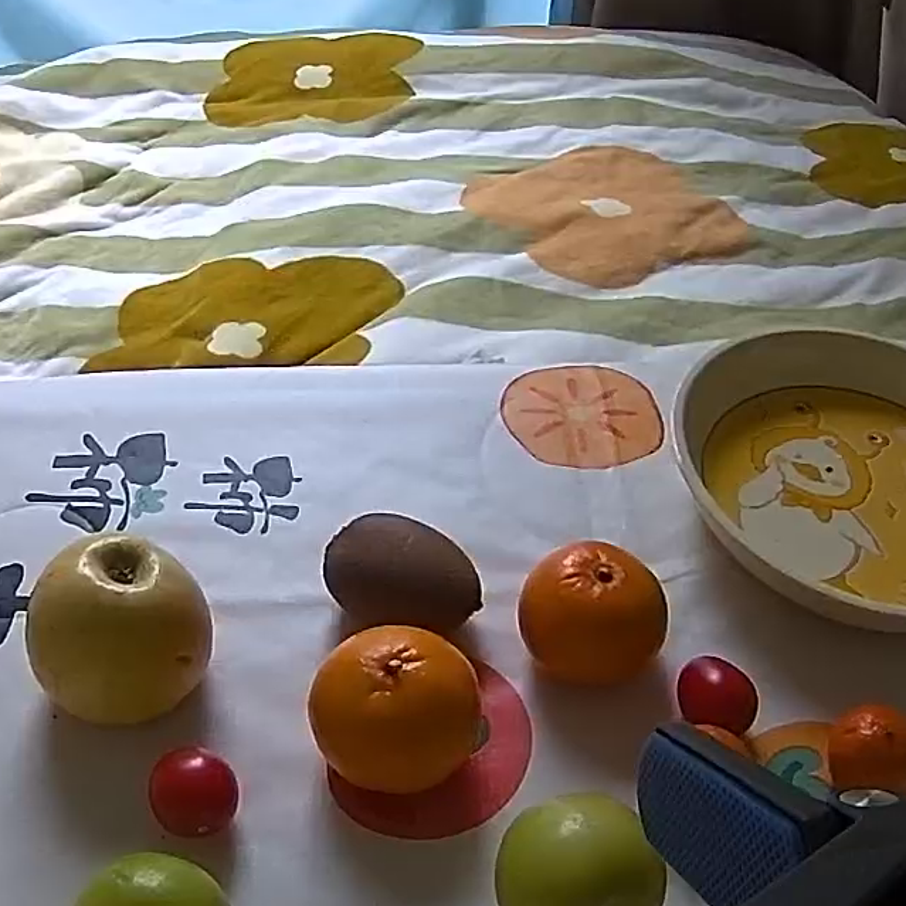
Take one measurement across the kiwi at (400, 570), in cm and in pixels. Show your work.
Actual size ≈ 6.2 cm
Edge pixels: (324, 565), (478, 577)
Apparent size = √((478 - 324)² + (577 - 565)²) = 154 px
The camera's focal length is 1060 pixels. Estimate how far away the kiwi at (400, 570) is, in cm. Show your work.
Distance from the camera = focal length · actual size / apparent size = 1060 · 6.2 / 154 = 42.7 cm
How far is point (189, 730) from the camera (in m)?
0.408
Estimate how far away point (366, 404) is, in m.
0.545
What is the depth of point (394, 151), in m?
1.155
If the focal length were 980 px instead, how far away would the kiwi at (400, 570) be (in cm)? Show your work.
Distance from the camera = focal length · actual size / apparent size = 980 · 6.2 / 154 = 39.5 cm
